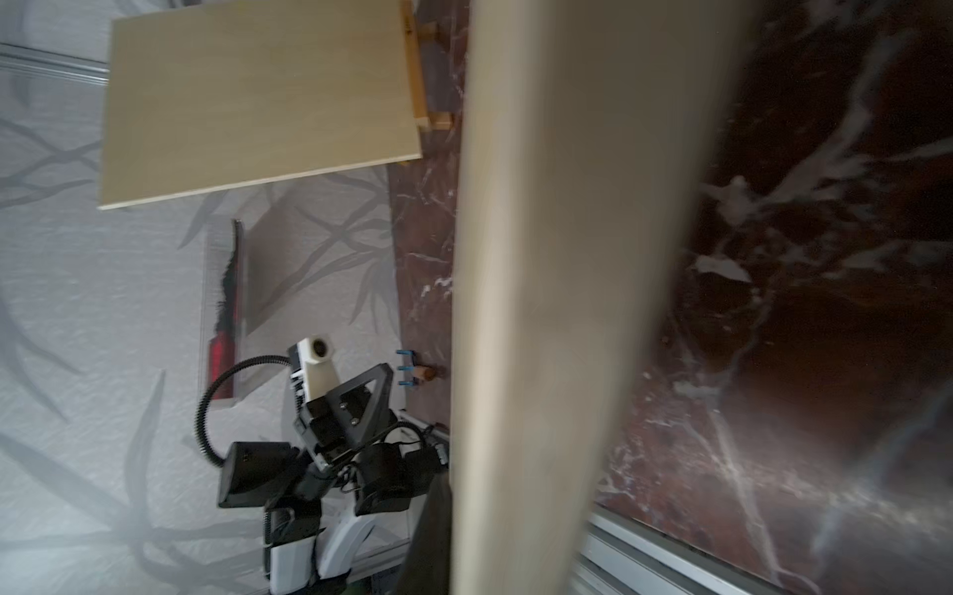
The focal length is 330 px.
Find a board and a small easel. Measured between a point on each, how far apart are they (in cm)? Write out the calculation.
Board: pixel (256, 91), depth ≈ 48.4 cm
Small easel: pixel (432, 120), depth ≈ 48.3 cm
Gap in the image plane ≈ 25.7 cm
Depth gap = 48.4 − 48.3 = 0.1 cm
Total distance = √(gap in the image plane² + depth gap²) = √(25.7² + 0.1²) = 25.7 cm
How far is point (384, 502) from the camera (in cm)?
46.4
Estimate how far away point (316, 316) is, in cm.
80.2
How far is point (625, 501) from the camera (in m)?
0.25
